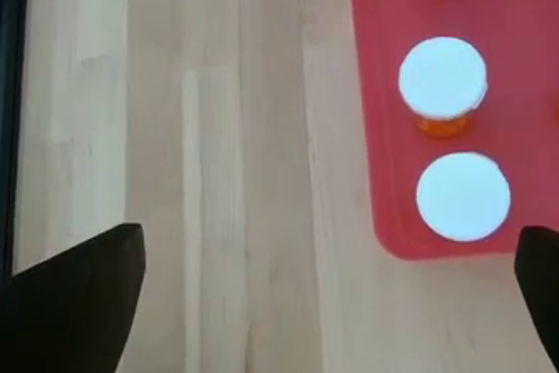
Would the white cap at pixel (464, 189) sit on the left once the photo is rotated through 180 degrees? Return JSON. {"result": "yes"}
Which way should the camera pan to push the white cap at pixel (464, 189) out of the frame as quickly as possible: right or left? Return JSON. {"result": "left"}
